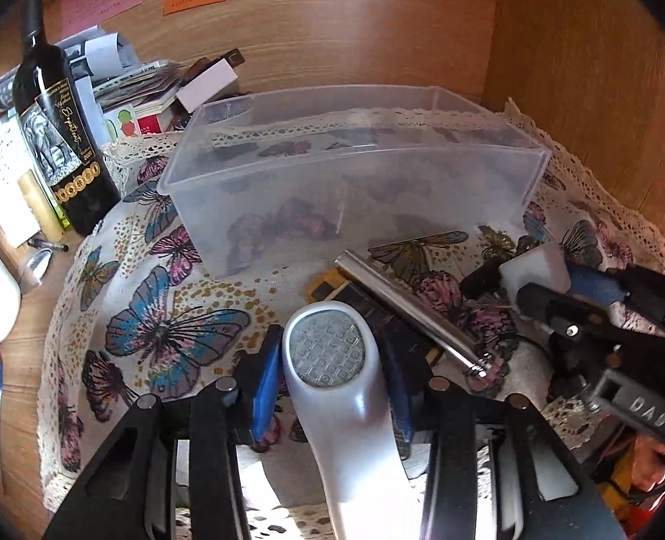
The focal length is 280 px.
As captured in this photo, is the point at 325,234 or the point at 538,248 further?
the point at 325,234

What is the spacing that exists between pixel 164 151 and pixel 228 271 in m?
0.198

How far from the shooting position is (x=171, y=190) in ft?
0.337

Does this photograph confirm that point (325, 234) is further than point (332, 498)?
Yes

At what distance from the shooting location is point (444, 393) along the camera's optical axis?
0.071 meters

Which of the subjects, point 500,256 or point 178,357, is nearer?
point 178,357

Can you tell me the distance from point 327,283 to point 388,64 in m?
0.376

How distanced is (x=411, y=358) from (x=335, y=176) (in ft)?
0.283

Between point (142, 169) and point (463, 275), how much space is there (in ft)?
1.070

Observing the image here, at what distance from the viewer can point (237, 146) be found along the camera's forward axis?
275 mm

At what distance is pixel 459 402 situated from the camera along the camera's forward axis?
0.216 ft

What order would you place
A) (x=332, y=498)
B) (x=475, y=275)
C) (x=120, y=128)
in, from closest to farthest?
(x=332, y=498), (x=475, y=275), (x=120, y=128)

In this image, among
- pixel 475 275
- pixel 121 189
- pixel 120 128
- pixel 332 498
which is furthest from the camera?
pixel 121 189

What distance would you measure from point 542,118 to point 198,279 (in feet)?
1.580

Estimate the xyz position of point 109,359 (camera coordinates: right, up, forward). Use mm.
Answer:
(-131, -54, 116)

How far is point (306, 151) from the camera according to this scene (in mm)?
270

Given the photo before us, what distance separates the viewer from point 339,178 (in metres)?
0.126

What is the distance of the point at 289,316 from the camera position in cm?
14.5

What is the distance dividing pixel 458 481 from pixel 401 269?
0.135m

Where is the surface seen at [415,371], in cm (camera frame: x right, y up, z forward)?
(2.7, -3.4, 8.3)

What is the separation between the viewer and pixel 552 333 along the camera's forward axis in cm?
12.1

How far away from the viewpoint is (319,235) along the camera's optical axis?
0.154m

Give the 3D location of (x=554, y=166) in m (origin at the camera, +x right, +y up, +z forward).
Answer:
(0.325, 0.148, 0.282)
